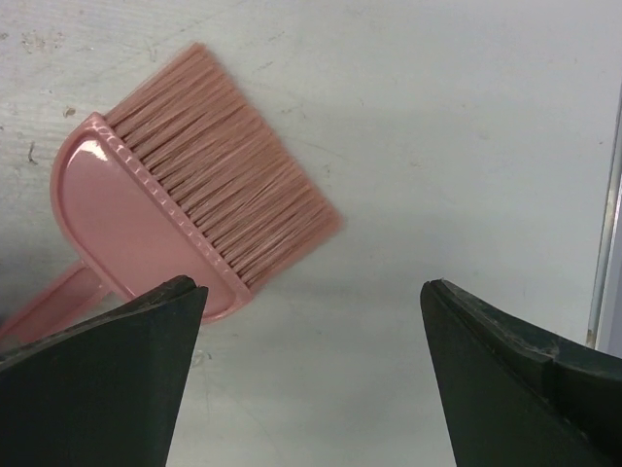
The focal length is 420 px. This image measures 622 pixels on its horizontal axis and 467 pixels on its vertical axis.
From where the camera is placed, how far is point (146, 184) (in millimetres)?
218

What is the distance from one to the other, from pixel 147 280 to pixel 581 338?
262 millimetres

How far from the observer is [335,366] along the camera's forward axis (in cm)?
24.0

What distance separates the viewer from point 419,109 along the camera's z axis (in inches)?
9.26

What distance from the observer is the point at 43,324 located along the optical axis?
0.216 metres

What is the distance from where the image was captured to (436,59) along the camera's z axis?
0.235m

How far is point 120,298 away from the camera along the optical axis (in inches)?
8.65

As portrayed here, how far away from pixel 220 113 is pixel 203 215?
5.4cm

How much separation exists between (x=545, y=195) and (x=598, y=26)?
10.5 centimetres

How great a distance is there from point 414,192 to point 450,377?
5.41 inches

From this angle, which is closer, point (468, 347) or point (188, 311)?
point (468, 347)

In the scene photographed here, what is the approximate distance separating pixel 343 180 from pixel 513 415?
16.6 cm

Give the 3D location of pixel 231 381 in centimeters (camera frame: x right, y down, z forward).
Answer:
(-4.4, 8.1, 23.2)

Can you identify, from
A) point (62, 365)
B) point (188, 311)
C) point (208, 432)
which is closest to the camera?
point (62, 365)

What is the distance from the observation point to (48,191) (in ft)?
0.697

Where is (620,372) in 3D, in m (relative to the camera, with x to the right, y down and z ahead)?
(0.048, 0.022, 0.064)

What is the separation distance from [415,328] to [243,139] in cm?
14.4

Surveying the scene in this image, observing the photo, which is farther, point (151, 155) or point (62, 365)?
point (151, 155)

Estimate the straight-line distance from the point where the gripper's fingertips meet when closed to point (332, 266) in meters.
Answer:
0.087

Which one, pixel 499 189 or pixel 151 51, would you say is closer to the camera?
pixel 151 51

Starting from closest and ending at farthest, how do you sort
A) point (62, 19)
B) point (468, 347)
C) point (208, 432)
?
point (468, 347) < point (62, 19) < point (208, 432)

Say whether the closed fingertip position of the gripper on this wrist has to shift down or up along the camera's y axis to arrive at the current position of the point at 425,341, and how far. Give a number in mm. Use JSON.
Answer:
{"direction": "down", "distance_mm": 46}

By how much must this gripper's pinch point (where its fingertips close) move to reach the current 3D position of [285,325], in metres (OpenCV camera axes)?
(-0.014, 0.033, 0.085)

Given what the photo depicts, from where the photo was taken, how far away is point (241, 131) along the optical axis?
22.2 cm

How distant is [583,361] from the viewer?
0.073 meters

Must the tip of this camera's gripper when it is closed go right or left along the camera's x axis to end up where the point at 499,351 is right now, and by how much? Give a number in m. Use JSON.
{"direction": "right", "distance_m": 0.040}

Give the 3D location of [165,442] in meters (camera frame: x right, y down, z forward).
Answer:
(-0.040, 0.057, 0.116)
